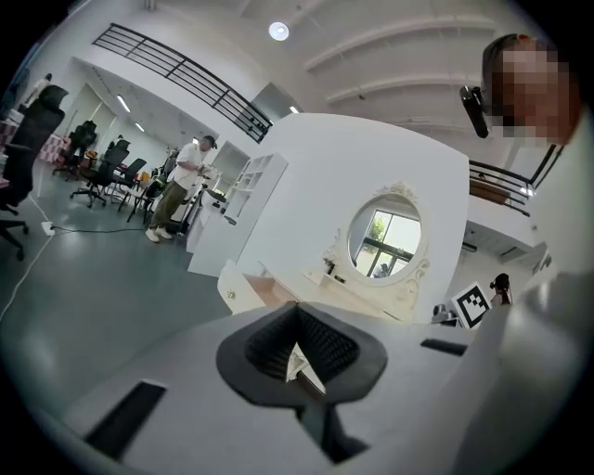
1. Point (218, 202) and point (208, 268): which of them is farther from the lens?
point (218, 202)
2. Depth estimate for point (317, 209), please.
1.25 metres
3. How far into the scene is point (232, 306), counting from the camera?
0.46 metres
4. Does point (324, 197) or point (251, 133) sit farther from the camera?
point (251, 133)
